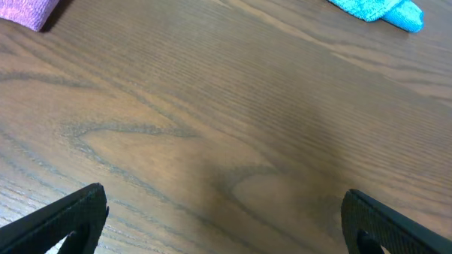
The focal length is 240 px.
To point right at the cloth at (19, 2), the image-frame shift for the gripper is up.
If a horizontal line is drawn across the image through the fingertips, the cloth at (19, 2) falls above it.
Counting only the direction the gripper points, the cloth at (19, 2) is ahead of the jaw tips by 18.2 cm.
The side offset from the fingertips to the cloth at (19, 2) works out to 19.5 cm to the left.
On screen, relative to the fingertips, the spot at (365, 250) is lower.
